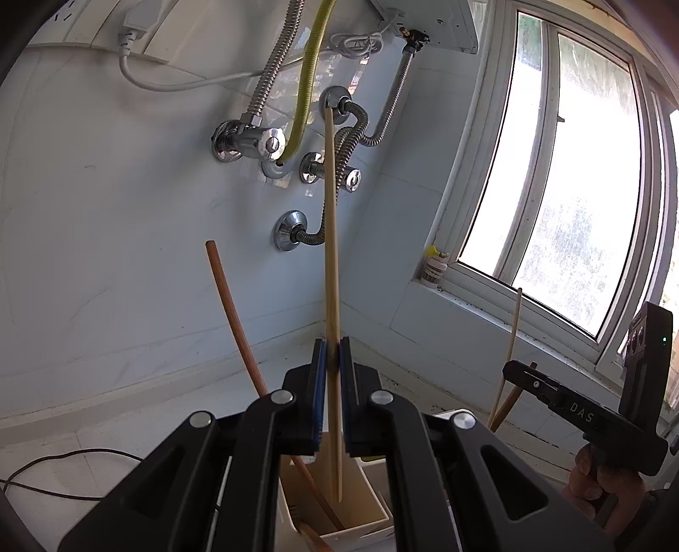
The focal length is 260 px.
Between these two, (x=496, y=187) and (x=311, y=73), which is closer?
(x=311, y=73)

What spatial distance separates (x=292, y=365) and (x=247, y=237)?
0.271 metres

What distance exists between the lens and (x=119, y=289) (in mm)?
197

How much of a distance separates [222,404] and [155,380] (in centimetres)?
10.6

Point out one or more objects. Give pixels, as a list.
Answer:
- reddish-brown chopstick [231,314]
- pale chopstick [331,237]

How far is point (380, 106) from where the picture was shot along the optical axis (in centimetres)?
40.3

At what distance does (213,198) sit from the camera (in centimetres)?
25.3

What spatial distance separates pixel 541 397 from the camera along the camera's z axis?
140 millimetres

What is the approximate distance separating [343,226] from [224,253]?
264 mm

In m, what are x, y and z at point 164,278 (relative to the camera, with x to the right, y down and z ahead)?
(-0.188, -0.007, 0.244)

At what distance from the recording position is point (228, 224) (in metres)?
0.287

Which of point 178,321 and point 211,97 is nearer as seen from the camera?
point 211,97

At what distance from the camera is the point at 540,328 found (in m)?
0.433

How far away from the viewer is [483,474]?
4.2 cm

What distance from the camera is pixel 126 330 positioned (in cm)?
22.0

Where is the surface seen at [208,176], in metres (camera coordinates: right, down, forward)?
(-0.133, -0.113, 0.233)

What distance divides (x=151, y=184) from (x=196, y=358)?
0.819ft

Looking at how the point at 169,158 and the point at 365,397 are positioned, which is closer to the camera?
the point at 365,397
